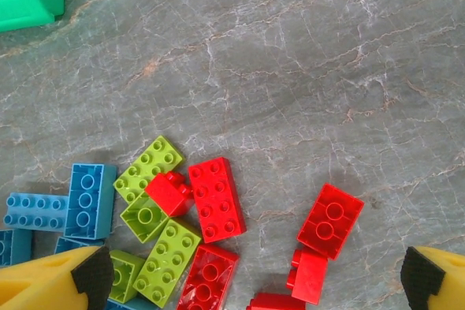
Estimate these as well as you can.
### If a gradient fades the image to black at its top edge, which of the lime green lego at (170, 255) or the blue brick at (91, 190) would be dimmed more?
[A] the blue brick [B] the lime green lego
A

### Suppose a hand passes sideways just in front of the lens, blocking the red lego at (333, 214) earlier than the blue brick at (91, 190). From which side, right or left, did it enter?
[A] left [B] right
B

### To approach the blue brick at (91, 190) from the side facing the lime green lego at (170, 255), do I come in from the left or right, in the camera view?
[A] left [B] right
B

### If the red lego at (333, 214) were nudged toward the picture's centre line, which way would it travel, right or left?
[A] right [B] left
B

